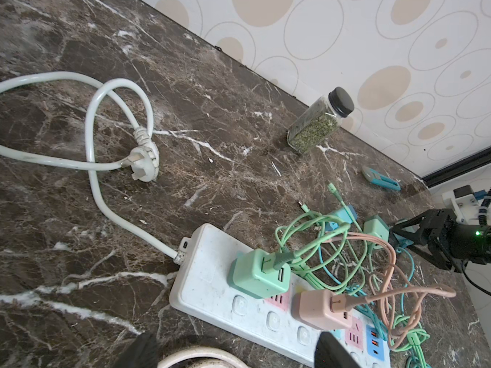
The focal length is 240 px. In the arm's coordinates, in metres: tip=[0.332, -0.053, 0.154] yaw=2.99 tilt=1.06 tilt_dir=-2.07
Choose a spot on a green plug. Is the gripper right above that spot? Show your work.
Green plug: pixel (261, 272)
Going straight down, the gripper lands at: (141, 349)
Offset right in the picture ≈ 0.069 m
Offset up in the picture ≈ 0.053 m
Picture right, in the arm's axes = (cos(yaw), sin(yaw)) = (cos(2.99), sin(2.99)) = (-0.989, 0.151)
Picture up, in the arm's axes = (-sin(yaw), cos(yaw)) = (-0.151, -0.989)
Move = offset right * picture right + offset up * picture up = 0.069 * (-0.989, 0.151) + 0.053 * (-0.151, -0.989) = (-0.076, -0.042) m
Target = tip + move = (0.332, -0.053) + (-0.076, -0.042) = (0.256, -0.095) m
Distance to move = sqrt((-0.076)^2 + (-0.042)^2) = 0.087 m
Lined up (within 0.02 m)? 0.087 >= 0.02, so no
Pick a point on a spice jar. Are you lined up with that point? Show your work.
Spice jar: pixel (319, 120)
Going straight down, the gripper lands at: (141, 349)
Offset right in the picture ≈ 0.201 m
Offset up in the picture ≈ 0.292 m
Picture right, in the arm's axes = (cos(yaw), sin(yaw)) = (cos(2.99), sin(2.99)) = (-0.989, 0.151)
Picture up, in the arm's axes = (-sin(yaw), cos(yaw)) = (-0.151, -0.989)
Move = offset right * picture right + offset up * picture up = 0.201 * (-0.989, 0.151) + 0.292 * (-0.151, -0.989) = (-0.243, -0.258) m
Target = tip + move = (0.332, -0.053) + (-0.243, -0.258) = (0.089, -0.311) m
Distance to move = sqrt((-0.243)^2 + (-0.258)^2) = 0.354 m
Lined up (within 0.02 m)? 0.354 >= 0.02, so no
